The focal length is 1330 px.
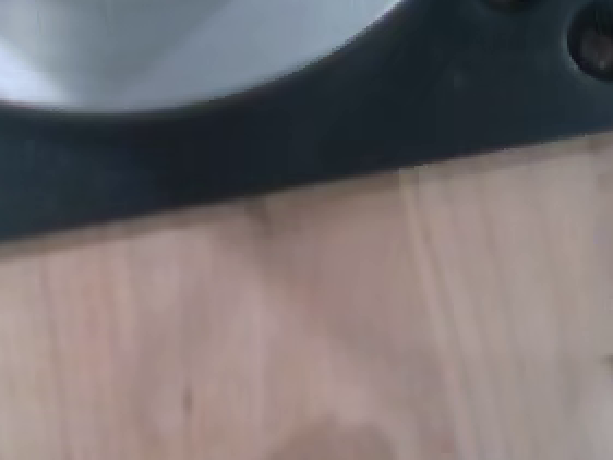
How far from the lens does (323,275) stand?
0.614ft

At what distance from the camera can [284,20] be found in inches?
6.39

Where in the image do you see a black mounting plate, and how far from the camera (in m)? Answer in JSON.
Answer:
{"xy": [164, 151], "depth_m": 0.166}

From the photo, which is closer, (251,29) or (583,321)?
(251,29)

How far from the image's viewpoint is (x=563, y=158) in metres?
0.192

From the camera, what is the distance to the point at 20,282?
7.20 inches

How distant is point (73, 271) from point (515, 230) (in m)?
0.063

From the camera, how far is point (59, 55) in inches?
6.35

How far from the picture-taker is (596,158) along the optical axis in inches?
7.58

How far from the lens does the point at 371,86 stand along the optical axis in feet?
0.558

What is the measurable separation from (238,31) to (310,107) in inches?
0.61

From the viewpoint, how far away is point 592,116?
7.40 inches

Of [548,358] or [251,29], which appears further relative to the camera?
[548,358]

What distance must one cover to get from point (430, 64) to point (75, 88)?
0.158ft

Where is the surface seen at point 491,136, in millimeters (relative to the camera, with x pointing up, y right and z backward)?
(13, 26, -186)

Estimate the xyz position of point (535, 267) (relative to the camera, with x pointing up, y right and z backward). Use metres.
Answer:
(-0.005, 0.033, -0.190)

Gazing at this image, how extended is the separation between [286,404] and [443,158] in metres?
0.040
